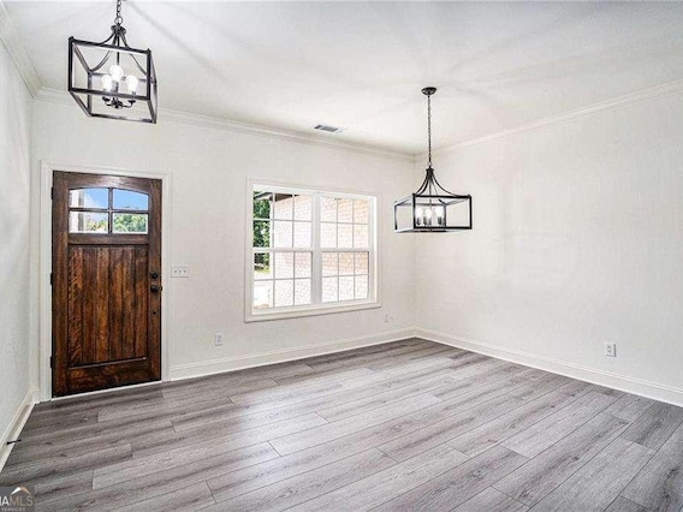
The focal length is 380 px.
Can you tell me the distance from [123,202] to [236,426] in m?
2.42

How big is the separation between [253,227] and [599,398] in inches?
156

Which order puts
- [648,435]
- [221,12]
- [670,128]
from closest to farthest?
[221,12], [648,435], [670,128]

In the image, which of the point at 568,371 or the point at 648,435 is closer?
the point at 648,435

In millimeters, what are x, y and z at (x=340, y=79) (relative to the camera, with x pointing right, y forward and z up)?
(-5, 3305, 1517)

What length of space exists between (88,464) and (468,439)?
8.42 feet

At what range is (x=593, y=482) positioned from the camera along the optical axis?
228 centimetres

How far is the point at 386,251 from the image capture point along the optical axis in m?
5.70

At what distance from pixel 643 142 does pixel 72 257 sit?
5436 millimetres

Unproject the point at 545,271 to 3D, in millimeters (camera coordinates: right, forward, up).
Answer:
(2331, 4383, -172)

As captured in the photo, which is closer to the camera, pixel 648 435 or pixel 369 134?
pixel 648 435

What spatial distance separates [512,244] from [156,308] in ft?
13.6

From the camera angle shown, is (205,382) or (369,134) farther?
(369,134)

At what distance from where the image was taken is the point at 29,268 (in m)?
3.35

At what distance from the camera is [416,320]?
6.00 m

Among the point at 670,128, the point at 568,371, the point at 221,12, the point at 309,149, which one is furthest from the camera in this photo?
the point at 309,149

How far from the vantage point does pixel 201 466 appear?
2.45 m

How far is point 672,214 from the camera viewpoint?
340cm

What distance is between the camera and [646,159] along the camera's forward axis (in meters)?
3.56

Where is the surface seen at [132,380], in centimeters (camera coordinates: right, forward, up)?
(-209, 385, -125)

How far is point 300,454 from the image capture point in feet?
8.50

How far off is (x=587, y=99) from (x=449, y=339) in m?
3.35

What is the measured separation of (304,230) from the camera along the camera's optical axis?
199 inches
